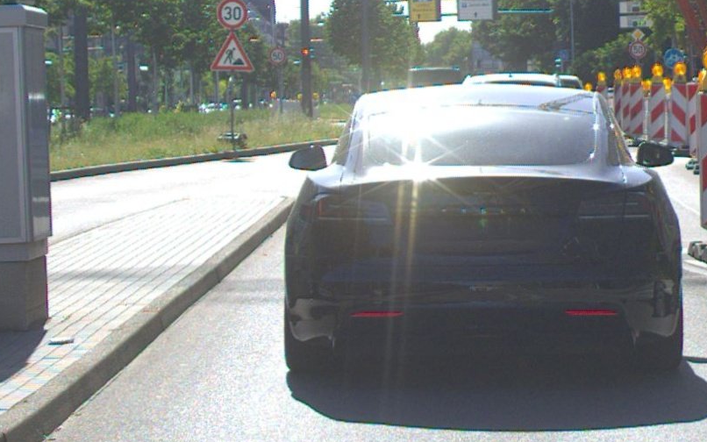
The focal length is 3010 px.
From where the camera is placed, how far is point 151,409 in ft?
45.0

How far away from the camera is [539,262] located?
13635 mm

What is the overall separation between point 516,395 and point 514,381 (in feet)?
2.34

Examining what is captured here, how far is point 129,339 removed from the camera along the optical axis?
15819 mm

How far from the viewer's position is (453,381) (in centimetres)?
1486

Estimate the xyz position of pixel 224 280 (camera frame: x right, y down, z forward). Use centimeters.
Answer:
(-85, 39, 1990)

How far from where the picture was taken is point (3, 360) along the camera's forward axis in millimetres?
15183

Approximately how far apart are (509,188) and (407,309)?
738 millimetres

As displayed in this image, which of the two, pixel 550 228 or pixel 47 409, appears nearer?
pixel 47 409

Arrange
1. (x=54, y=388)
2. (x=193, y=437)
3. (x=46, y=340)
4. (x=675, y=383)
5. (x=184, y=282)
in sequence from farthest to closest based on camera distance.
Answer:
(x=184, y=282) > (x=46, y=340) > (x=675, y=383) > (x=54, y=388) > (x=193, y=437)

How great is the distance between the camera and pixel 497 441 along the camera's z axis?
40.9 feet

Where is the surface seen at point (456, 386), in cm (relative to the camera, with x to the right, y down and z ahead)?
(49, 79, 1441)

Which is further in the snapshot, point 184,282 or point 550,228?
point 184,282

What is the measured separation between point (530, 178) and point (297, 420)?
63.8 inches

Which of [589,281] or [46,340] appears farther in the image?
[46,340]

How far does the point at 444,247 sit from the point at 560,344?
27.2 inches

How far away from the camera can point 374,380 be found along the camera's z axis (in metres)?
15.0

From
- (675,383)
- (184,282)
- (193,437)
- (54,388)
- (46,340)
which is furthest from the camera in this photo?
(184,282)

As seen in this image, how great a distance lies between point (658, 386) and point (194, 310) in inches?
171

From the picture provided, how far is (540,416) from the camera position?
1337 centimetres

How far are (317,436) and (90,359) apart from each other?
8.22ft

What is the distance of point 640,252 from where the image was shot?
13716 mm

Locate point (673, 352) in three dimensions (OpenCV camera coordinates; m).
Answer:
(1.50, 0.62, 14.09)
